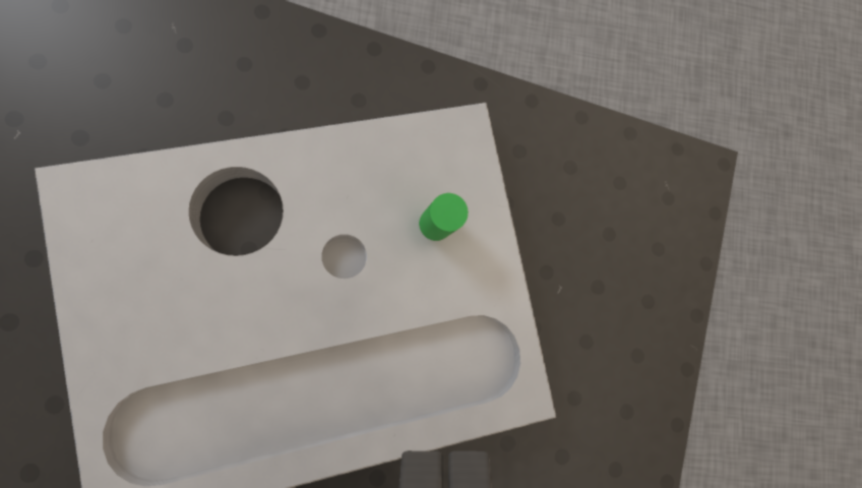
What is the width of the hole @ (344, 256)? 0.6 inches
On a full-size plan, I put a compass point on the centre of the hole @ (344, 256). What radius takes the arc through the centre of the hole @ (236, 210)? 1.4 inches
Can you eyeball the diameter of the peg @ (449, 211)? 0.5 inches
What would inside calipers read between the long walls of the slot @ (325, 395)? 1.1 inches
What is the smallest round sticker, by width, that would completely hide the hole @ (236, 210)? 1.1 inches
